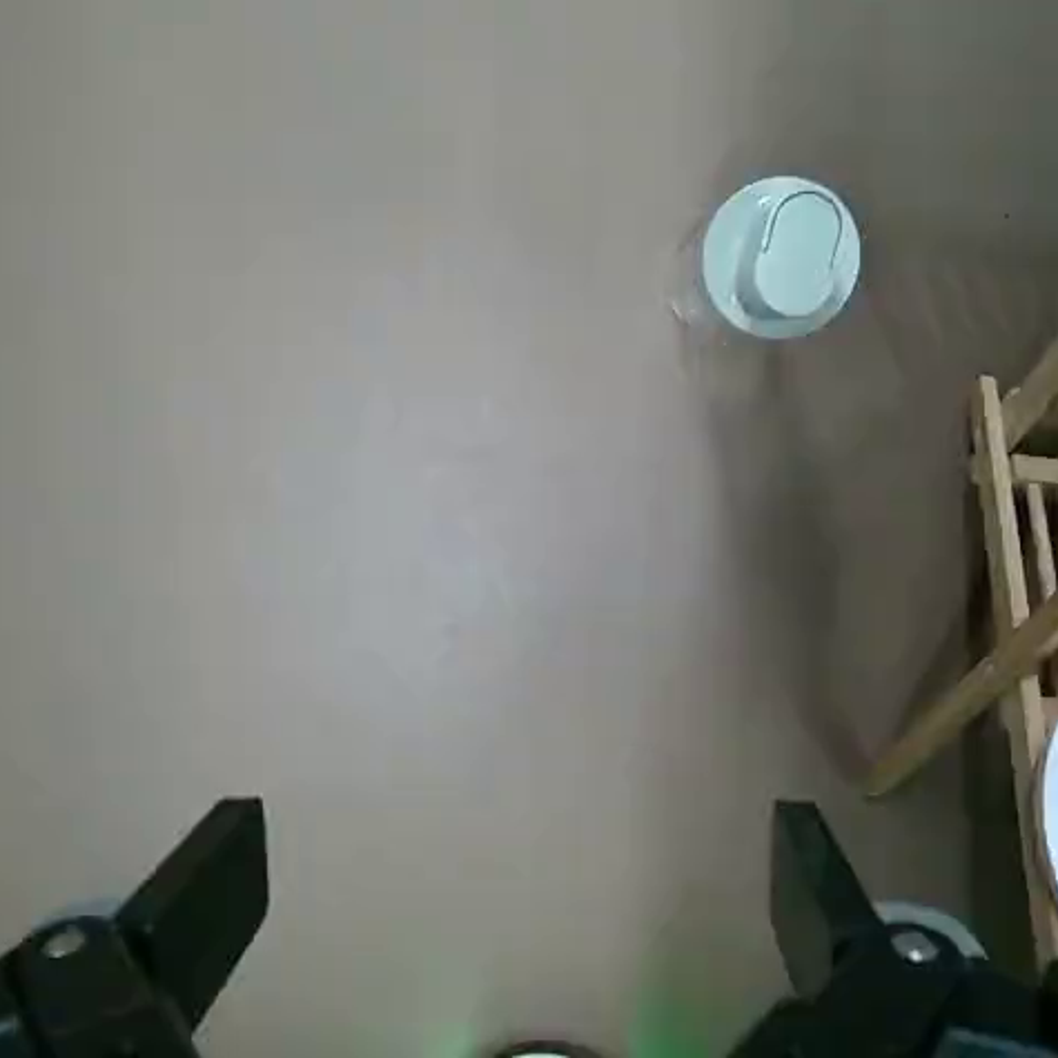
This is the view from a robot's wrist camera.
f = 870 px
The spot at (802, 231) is 9.9in above the table.
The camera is 22.6in above the table.
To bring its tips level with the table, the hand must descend 17.1in.
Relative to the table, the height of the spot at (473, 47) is 0.0in.
